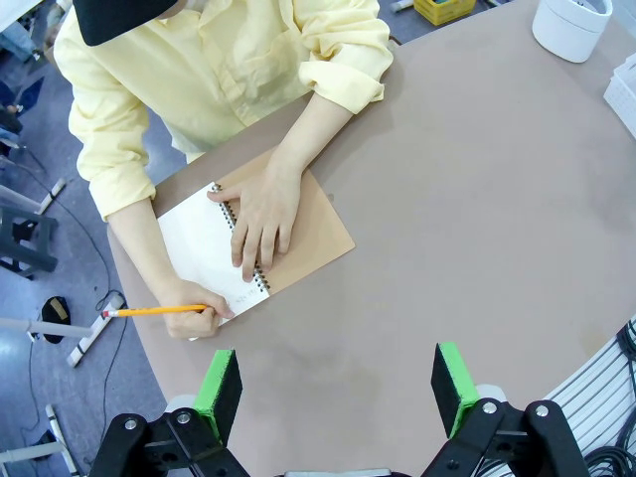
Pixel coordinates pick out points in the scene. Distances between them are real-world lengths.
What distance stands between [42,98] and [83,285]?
1.802 metres

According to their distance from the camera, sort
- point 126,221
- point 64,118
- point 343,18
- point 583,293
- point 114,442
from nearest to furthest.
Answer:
point 114,442 → point 583,293 → point 343,18 → point 126,221 → point 64,118

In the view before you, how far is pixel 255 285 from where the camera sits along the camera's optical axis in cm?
50.5

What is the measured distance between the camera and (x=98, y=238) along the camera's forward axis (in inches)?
65.05

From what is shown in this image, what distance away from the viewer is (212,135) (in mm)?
640

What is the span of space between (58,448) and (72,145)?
1.851m

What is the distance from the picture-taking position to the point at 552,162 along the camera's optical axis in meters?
0.467

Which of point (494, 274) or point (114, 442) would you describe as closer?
point (114, 442)

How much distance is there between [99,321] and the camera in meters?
1.522

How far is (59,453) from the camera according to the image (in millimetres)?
1452

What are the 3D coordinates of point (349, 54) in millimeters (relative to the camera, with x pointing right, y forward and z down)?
(48, 481, -279)

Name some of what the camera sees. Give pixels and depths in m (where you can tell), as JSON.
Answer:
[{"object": "orange pencil", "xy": [154, 311]}, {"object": "white page", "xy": [197, 241], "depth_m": 0.540}]

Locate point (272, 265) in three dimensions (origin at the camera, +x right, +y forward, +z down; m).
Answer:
(-0.063, 0.509, 0.032)

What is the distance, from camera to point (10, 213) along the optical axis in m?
1.413

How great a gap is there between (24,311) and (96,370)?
75.0cm

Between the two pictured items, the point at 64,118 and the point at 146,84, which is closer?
the point at 146,84

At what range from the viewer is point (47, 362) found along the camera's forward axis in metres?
1.590

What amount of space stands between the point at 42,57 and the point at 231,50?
338.5 centimetres
